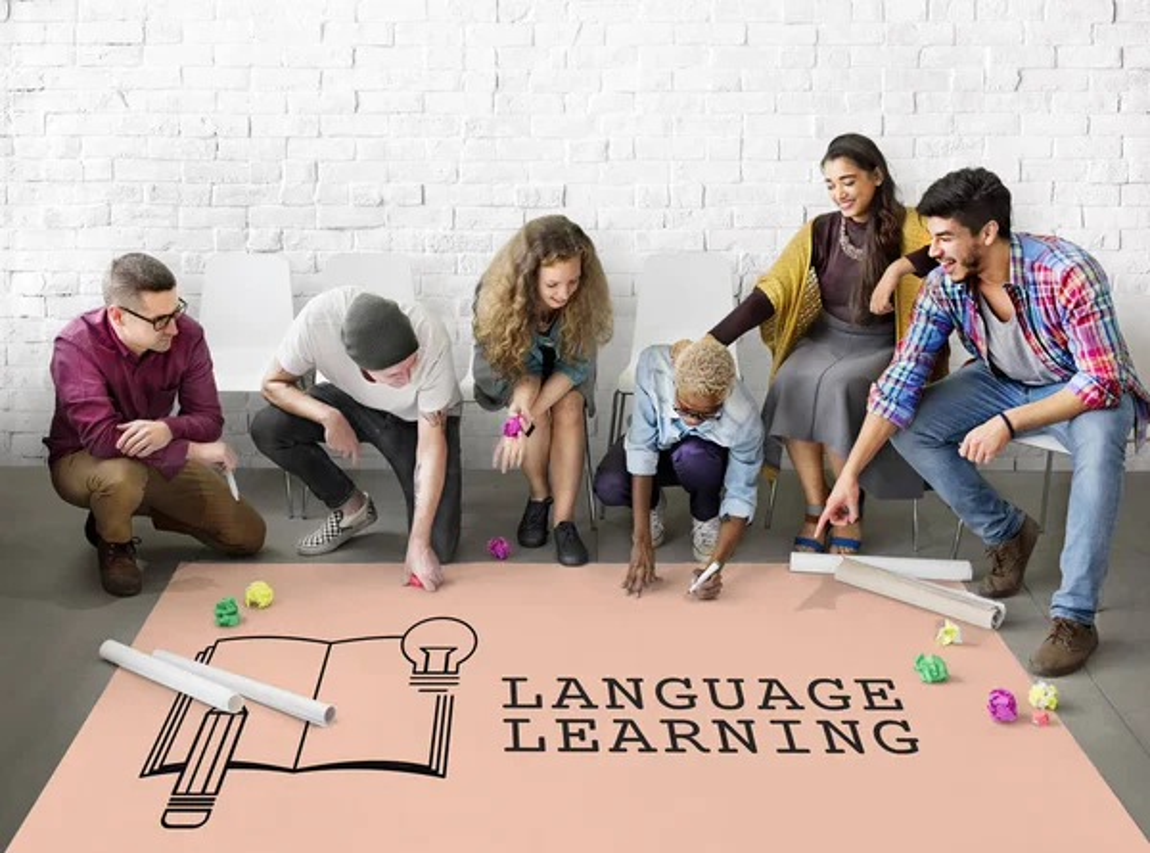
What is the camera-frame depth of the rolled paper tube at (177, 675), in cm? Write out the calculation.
Edge pixels: (100, 645), (242, 708)
Physical size parallel to the image plane ≈ 35.3 cm
Size in pixels = sqrt((242 - 100)^2 + (708 - 645)^2) = 155 px
Focal length ≈ 1350 px
Distance from the camera = focal length * physical size / size in pixels = 1350 * 35.3 / 155 = 307.5 cm
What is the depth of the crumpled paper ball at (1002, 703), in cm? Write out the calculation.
Edge pixels: (1002, 688), (1002, 723)
Physical size parallel to the image plane ≈ 7.8 cm
Size in pixels = 723 - 688 = 35 px
Distance from the camera = focal length * physical size / size in pixels = 1350 * 7.8 / 35 = 300.9 cm
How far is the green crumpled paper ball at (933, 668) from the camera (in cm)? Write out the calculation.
Edge pixels: (913, 668), (948, 668)
Physical size parallel to the image plane ≈ 8.1 cm
Size in pixels = 948 - 913 = 35 px
Distance from the camera = focal length * physical size / size in pixels = 1350 * 8.1 / 35 = 312.4 cm
